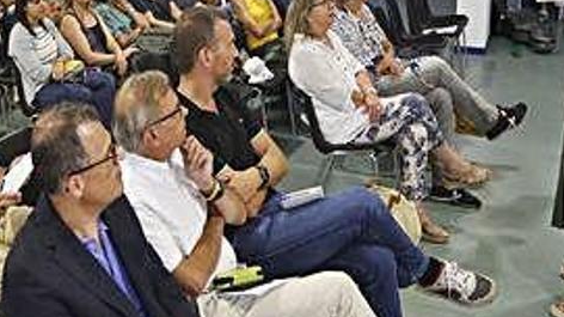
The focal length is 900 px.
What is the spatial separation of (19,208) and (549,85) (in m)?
5.02

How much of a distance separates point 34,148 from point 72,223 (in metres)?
0.18

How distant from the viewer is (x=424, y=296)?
3318mm

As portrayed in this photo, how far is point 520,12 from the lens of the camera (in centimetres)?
947

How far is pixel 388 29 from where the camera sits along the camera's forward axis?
6055mm

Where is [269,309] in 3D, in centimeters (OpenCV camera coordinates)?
(-3, 36, 217)

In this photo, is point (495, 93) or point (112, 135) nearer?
point (112, 135)

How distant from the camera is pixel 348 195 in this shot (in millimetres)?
2626

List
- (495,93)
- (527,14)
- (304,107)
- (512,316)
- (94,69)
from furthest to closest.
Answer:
(527,14), (495,93), (94,69), (304,107), (512,316)

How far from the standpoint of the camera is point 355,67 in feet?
13.6

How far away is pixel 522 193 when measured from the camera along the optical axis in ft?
14.5

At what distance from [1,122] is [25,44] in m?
1.32

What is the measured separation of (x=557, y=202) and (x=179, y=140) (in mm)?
1610

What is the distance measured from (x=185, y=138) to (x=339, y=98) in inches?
66.1

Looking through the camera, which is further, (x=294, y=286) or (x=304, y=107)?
(x=304, y=107)

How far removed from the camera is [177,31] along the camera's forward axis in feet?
9.13

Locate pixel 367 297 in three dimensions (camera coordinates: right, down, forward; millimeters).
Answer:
(241, 392, 2545)

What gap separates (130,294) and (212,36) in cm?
107

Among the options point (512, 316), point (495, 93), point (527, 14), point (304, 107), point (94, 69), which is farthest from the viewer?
point (527, 14)

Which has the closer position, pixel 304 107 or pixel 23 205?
pixel 23 205

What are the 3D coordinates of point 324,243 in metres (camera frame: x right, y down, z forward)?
(0.12, 0.24, 2.57)

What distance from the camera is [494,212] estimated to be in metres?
4.17

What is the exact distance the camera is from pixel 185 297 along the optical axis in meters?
2.02
